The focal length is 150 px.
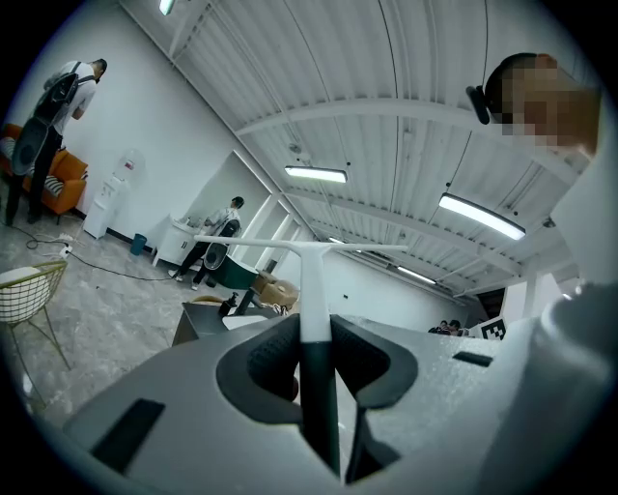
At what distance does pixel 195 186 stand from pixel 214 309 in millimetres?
2530

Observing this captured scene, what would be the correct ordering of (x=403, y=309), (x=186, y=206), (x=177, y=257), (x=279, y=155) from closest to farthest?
(x=177, y=257) < (x=186, y=206) < (x=279, y=155) < (x=403, y=309)

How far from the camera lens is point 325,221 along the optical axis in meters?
4.50

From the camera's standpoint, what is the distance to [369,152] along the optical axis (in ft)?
5.32

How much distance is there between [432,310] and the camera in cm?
381.8

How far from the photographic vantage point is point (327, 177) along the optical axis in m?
2.01

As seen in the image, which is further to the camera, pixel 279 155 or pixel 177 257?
pixel 279 155

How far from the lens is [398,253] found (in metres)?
3.67

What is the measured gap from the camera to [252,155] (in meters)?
2.57

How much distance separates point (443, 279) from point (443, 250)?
1609mm

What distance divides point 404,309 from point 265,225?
16.808ft

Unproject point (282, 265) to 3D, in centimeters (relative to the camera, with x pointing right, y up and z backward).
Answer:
(-91.5, -66.0, -448.7)

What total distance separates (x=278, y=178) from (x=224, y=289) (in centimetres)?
278.4

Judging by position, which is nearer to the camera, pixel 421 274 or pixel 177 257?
pixel 177 257

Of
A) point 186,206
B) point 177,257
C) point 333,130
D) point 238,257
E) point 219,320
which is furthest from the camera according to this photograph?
point 238,257

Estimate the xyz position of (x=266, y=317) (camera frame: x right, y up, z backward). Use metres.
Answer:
(-0.344, -0.567, -1.028)

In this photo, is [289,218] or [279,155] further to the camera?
[289,218]

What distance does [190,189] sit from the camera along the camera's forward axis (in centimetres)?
205.3

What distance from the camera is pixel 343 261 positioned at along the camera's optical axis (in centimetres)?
511.1

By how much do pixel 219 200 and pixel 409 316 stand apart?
20.543ft

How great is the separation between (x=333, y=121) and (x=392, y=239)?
9.638 feet

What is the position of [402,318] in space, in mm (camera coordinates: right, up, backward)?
(2992, -2453, -4044)

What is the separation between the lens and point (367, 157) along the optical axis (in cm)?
170.7
